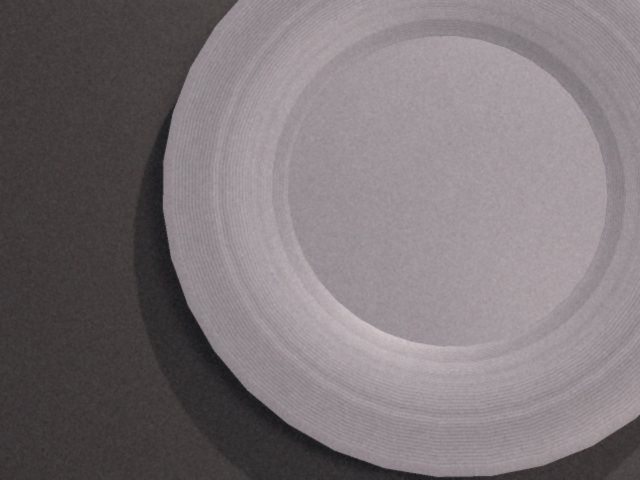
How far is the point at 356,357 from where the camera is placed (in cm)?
30.1

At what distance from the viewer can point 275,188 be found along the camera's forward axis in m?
0.314

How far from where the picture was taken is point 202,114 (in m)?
0.311

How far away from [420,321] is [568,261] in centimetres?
5.6

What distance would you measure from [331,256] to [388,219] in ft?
0.078

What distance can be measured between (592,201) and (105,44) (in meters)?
0.185

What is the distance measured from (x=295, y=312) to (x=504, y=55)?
12.0 centimetres

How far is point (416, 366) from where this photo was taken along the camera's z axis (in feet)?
0.990

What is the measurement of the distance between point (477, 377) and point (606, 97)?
10.9 cm

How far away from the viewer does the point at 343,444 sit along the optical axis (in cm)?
29.0

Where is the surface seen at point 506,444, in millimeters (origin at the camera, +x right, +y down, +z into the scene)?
(61, 66, 291)

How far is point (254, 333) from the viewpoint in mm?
299

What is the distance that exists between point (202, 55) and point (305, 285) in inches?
3.47

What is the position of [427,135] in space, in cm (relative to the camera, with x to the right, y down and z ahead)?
(3.8, -3.7, 31.9)

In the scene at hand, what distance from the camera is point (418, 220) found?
1.029ft

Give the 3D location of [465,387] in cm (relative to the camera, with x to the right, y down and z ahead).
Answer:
(4.8, 4.9, 29.8)

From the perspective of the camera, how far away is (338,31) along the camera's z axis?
0.321m

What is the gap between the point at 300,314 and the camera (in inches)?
11.93
